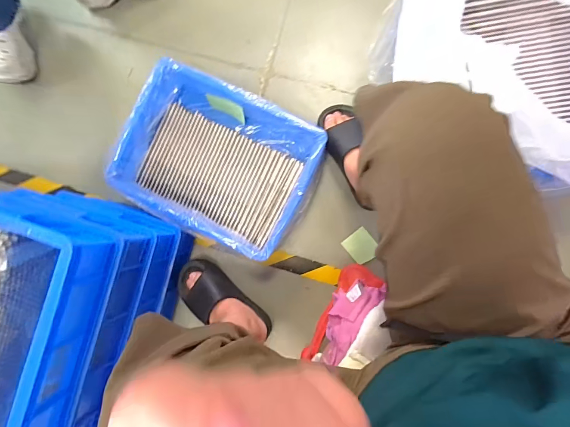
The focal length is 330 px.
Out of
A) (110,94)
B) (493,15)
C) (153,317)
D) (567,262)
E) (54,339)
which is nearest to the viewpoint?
(54,339)

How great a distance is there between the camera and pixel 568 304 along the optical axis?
0.347 metres

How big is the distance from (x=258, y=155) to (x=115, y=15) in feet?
1.757

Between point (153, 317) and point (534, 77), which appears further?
point (534, 77)

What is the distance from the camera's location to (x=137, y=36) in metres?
0.851

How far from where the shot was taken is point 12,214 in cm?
43.2

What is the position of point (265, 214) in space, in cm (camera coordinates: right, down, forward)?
(-4.5, 0.2, 75.2)

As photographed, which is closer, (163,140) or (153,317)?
(153,317)

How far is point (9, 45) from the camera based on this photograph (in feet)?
2.575

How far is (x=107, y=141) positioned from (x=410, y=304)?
776 mm

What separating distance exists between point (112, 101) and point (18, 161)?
0.322 meters

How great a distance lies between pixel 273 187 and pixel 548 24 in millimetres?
592

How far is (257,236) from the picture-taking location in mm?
740

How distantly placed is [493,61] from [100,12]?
91.4cm

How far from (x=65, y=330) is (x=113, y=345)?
0.158 m

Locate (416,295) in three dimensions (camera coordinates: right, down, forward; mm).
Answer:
(144, 90, 361)

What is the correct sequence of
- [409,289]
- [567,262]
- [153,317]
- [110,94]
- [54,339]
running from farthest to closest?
1. [110,94]
2. [567,262]
3. [153,317]
4. [54,339]
5. [409,289]

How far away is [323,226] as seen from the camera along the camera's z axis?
0.775m

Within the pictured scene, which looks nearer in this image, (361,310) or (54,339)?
(54,339)

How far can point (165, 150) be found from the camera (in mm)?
779

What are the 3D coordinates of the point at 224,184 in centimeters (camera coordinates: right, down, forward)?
(-14.5, -6.8, 78.6)

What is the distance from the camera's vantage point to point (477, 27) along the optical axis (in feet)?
2.005

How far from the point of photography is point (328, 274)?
0.766 m
